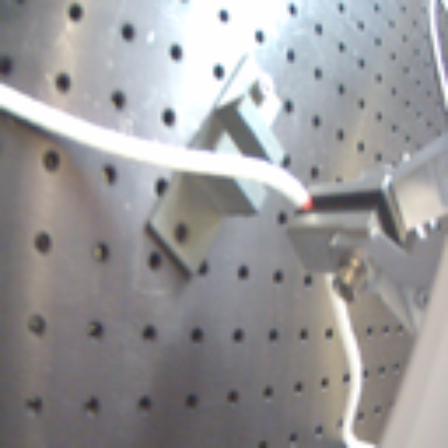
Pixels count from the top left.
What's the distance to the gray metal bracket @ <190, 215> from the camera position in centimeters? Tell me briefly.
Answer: Close to 16.4 centimeters.
